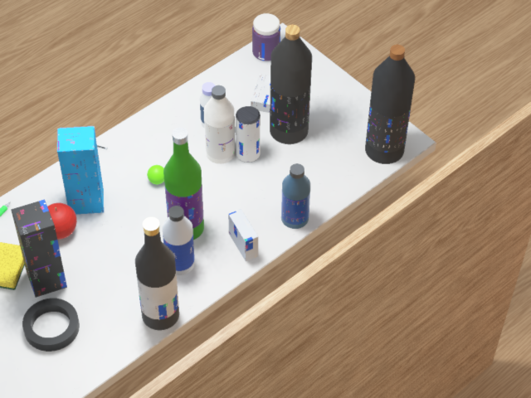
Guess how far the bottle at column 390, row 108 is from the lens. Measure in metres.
2.58

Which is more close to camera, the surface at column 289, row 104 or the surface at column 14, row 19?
surface at column 289, row 104

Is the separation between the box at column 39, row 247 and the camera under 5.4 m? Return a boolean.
True

